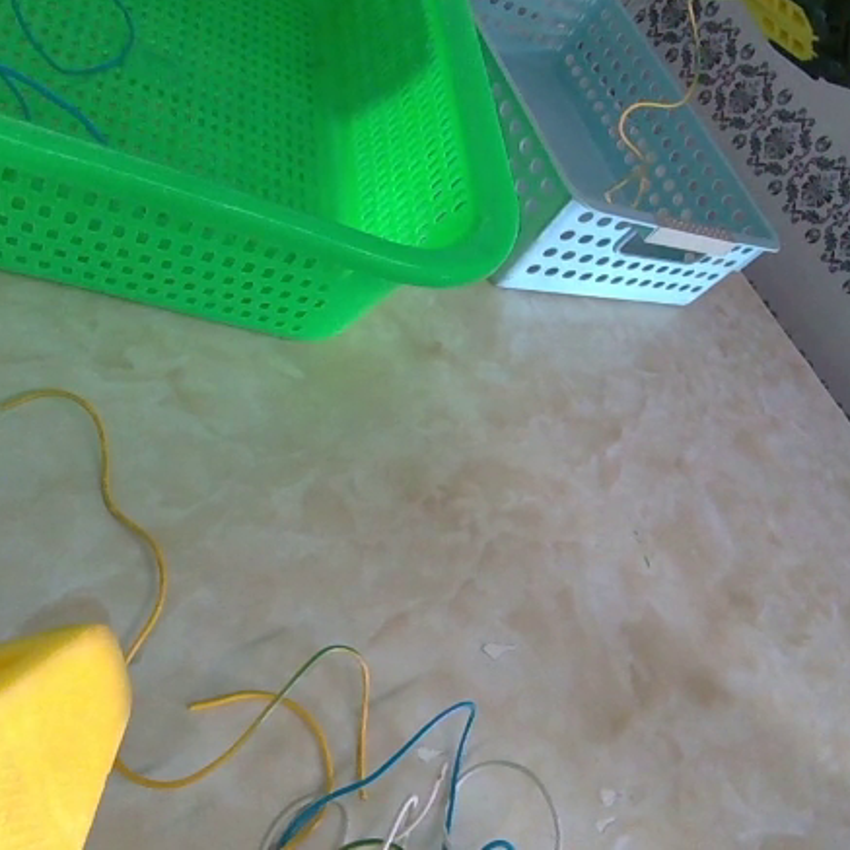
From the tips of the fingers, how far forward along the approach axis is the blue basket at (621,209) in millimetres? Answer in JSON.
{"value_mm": 339}
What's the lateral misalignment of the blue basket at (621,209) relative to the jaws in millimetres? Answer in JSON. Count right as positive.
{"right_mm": 61}
